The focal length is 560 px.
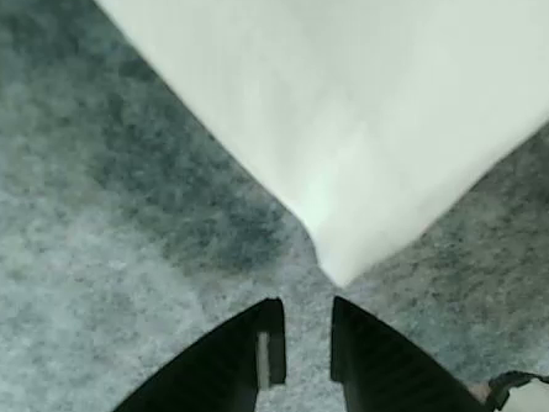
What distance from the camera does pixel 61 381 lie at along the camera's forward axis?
12.9 cm

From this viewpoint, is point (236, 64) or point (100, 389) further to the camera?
point (100, 389)

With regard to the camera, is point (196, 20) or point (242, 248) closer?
point (196, 20)

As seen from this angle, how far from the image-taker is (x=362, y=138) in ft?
0.329

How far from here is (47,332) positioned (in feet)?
0.387

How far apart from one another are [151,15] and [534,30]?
0.198 ft

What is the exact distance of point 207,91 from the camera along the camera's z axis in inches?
3.50

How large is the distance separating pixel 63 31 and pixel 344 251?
69 mm

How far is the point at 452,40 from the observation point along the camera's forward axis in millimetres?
89

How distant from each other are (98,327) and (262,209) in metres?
0.044

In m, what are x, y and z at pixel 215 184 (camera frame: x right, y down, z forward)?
(-0.011, -0.004, 0.103)

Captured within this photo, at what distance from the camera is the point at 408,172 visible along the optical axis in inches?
4.22

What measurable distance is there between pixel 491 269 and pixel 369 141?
6.1cm

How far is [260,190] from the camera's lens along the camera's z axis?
10.7 cm

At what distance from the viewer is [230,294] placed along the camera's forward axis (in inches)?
4.91

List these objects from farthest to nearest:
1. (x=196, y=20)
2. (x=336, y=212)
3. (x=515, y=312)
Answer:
(x=515, y=312), (x=336, y=212), (x=196, y=20)

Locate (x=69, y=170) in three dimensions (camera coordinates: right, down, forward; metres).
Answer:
(-0.033, -0.006, 0.095)

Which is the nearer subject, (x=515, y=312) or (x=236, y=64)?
(x=236, y=64)

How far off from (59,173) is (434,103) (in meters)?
0.064

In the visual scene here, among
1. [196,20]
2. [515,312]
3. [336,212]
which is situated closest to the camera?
[196,20]

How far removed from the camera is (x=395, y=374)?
0.099 metres

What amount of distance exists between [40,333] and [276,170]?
60 millimetres

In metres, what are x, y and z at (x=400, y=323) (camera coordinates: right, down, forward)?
(0.033, 0.031, 0.146)
